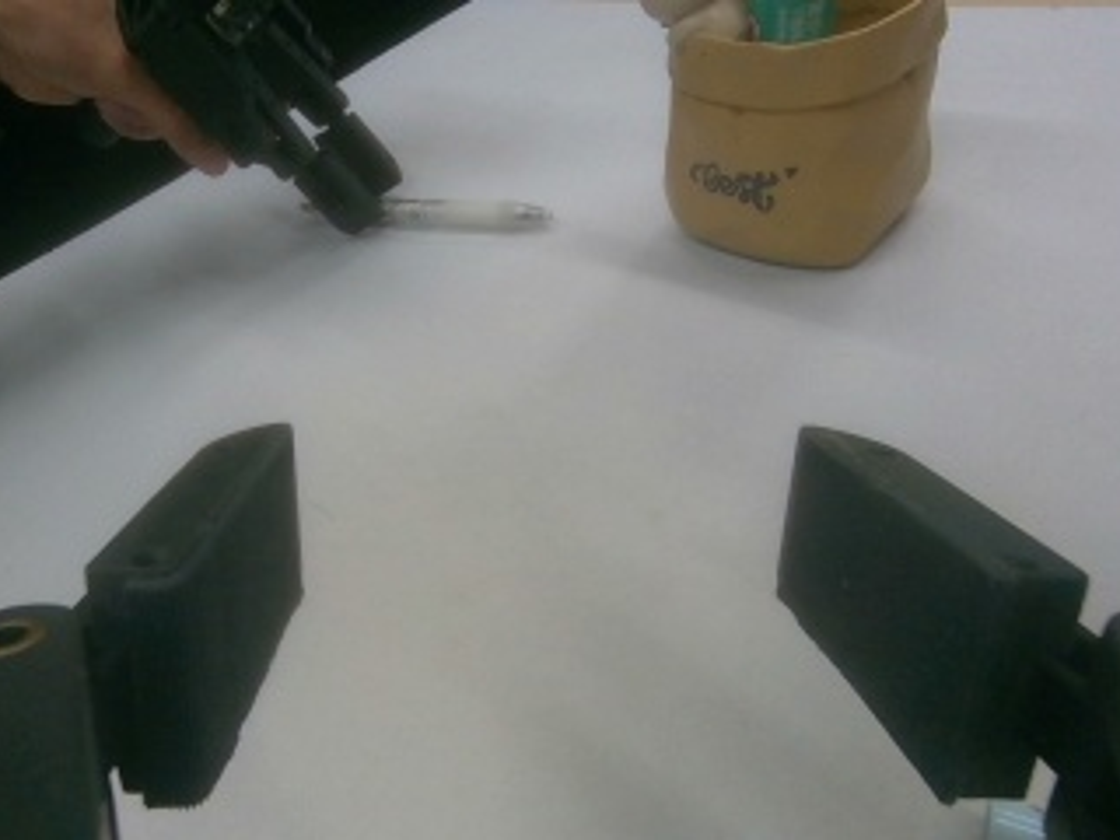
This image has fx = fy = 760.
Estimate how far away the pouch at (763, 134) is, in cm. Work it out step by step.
Physical span ≈ 7.8 cm
Edge pixels: (670, 134), (929, 134)
Span in the image = 929 − 670 = 259 px
Distance = focal length × physical span / span in the image = 760 × 7.8 / 259 = 22.9 cm
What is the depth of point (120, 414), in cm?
31.3
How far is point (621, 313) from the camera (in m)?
0.27
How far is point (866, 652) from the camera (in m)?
0.08
